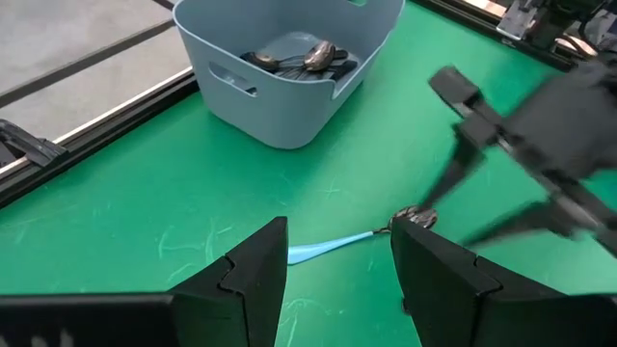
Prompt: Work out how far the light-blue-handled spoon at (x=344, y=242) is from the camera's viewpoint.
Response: 315 millimeters.

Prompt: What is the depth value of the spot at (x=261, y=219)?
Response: 317 millimeters.

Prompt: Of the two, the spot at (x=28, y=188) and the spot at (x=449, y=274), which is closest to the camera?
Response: The spot at (x=449, y=274).

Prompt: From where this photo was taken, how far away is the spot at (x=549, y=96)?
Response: 203 millimeters.

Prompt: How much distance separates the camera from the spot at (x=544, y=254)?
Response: 346 millimeters.

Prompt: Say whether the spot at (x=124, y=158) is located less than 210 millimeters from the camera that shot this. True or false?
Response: False.

